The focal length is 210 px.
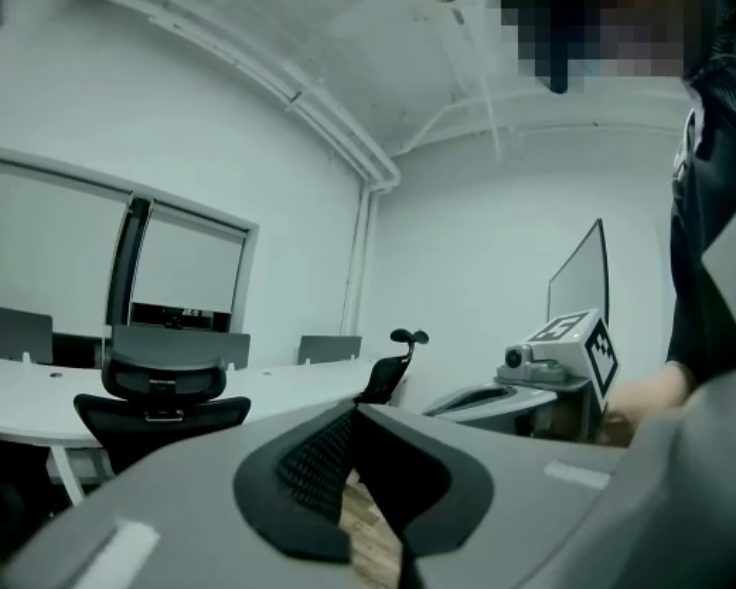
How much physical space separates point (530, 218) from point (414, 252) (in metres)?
1.257

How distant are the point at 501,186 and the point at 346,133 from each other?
5.735ft

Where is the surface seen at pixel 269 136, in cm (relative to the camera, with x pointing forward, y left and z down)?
(146.6, 81.0, -134.6)

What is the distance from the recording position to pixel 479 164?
6.960 feet

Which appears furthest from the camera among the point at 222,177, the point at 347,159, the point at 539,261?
the point at 347,159

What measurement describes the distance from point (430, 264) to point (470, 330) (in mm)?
796

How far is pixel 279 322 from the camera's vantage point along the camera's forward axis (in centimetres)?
164.0

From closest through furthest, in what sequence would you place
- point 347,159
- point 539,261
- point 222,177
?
point 222,177 < point 539,261 < point 347,159

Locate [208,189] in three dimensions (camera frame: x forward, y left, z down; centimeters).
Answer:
(112.7, 104.6, -71.2)

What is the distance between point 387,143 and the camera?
8.140 feet

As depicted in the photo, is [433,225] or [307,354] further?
[433,225]

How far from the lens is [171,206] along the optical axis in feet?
3.437

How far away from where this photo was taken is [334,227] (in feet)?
7.116

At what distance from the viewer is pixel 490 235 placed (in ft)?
6.492

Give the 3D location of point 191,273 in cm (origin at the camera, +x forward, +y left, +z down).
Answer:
(122.2, 122.6, -15.0)

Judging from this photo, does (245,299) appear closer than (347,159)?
Yes

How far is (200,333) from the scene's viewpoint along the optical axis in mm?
1070

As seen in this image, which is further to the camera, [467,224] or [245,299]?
[467,224]

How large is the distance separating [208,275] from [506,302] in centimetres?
250.7

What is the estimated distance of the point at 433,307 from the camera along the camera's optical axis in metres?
2.158

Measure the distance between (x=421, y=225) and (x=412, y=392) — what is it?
1.832 m

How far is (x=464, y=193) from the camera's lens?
2.163 m

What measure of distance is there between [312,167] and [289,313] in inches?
55.70
